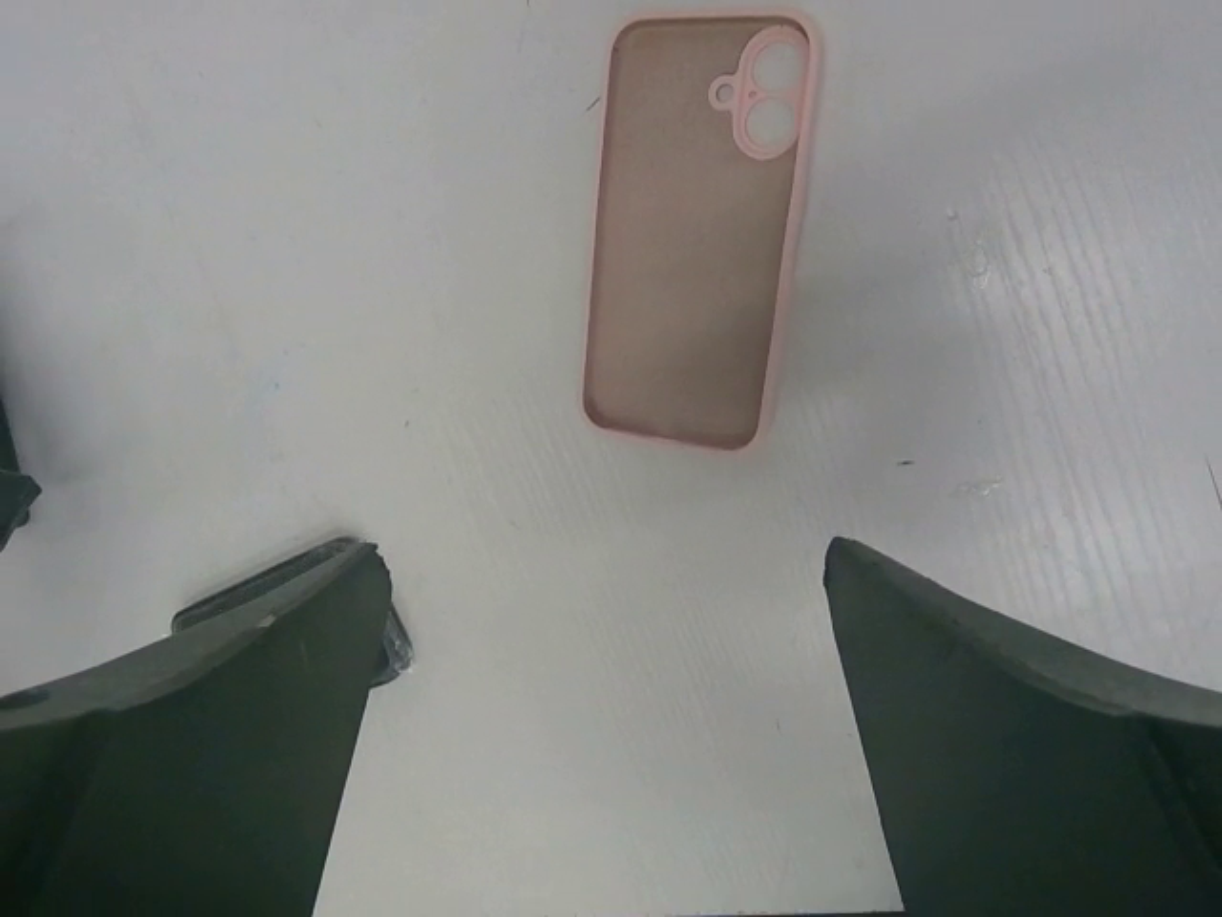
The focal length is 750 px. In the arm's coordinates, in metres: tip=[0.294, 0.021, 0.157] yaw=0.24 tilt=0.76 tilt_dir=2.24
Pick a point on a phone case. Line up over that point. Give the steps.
Phone case: at (701, 186)
Spot straight below the gripper: (754, 440)
Gap right in the picture ≈ -0.021 m
Gap up in the picture ≈ 0.092 m
Picture right, in the arm's axes = (cos(yaw), sin(yaw)) = (cos(0.24), sin(0.24)) = (0.971, 0.238)
Picture up, in the arm's axes = (-sin(yaw), cos(yaw)) = (-0.238, 0.971)
Move = gap right × picture right + gap up × picture up = -0.021 × (0.971, 0.238) + 0.092 × (-0.238, 0.971) = (-0.042, 0.084) m
Target = tip + move = (0.294, 0.021) + (-0.042, 0.084) = (0.252, 0.105) m
Distance to move = √((-0.042)² + 0.084²) = 0.094 m
Lined up before the move (within 0.02 m)? 0.094 ≥ 0.02, so no
